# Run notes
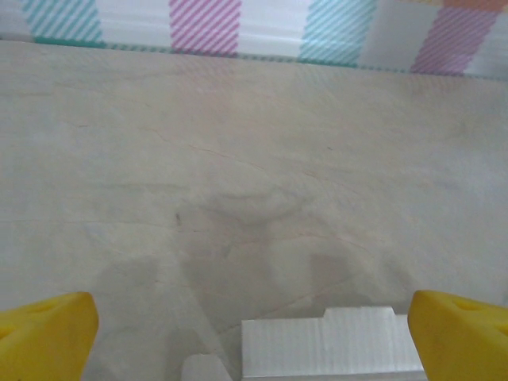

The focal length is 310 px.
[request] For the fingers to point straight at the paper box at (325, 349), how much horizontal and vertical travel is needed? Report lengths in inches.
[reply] right by 1.6 inches and down by 3.0 inches
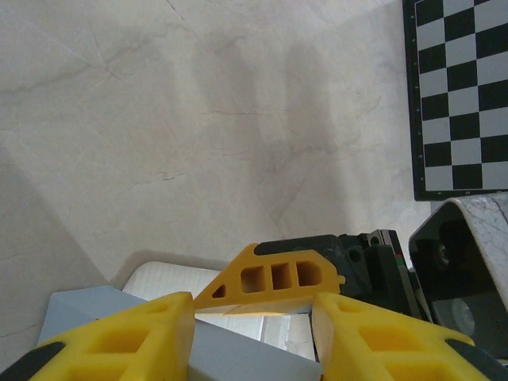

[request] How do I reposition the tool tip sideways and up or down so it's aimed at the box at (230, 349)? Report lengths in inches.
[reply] left by 0.3 inches and down by 0.6 inches
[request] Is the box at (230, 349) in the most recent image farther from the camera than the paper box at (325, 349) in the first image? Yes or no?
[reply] no
